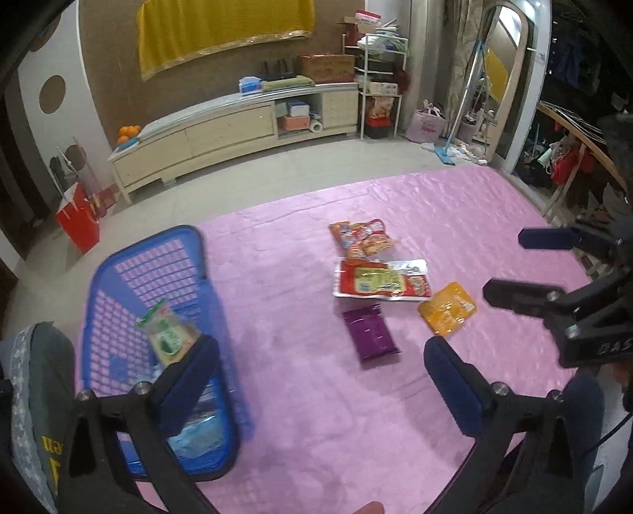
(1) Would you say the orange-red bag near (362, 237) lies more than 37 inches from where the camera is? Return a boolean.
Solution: False
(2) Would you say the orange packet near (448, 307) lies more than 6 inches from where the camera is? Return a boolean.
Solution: True
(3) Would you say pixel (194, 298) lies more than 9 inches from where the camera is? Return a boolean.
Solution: True
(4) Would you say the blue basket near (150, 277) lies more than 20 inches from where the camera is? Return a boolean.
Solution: False
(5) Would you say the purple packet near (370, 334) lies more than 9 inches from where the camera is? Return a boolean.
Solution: True
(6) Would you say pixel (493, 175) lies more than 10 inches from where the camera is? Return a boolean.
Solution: True
